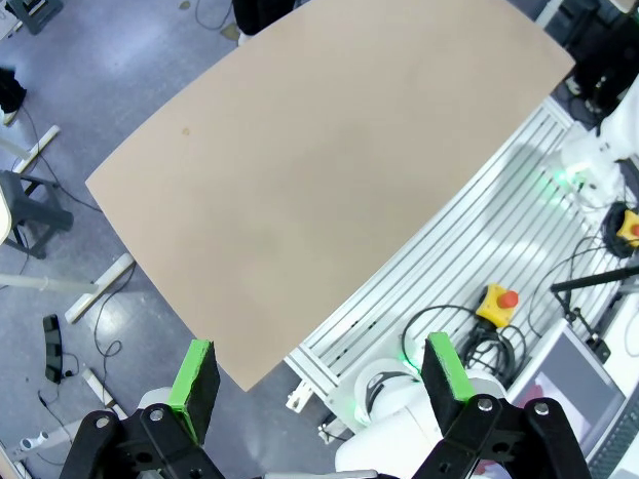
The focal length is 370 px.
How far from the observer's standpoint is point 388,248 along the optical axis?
710 mm

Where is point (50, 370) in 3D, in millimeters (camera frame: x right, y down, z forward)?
(-1380, 670, 1479)

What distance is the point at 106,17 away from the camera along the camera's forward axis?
6.318 feet

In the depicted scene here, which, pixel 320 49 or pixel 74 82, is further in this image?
pixel 74 82

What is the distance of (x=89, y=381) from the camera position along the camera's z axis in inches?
57.87

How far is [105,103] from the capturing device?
1.785 meters

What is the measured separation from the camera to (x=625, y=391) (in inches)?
28.30

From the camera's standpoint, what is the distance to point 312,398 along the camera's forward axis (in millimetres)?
1504

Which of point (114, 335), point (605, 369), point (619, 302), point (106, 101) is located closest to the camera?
point (605, 369)

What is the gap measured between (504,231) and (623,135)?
1.300 feet

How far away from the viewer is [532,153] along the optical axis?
89.4cm

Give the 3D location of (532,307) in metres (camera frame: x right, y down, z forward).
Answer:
(0.535, 0.168, 0.822)

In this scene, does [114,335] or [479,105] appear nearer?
[479,105]

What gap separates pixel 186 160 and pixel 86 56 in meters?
1.929

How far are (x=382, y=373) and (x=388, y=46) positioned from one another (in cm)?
73.1

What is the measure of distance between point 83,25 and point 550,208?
9.439ft

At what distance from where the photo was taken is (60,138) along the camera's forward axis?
5.756ft

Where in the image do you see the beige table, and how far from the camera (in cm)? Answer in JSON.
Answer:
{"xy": [331, 165], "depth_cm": 74.3}
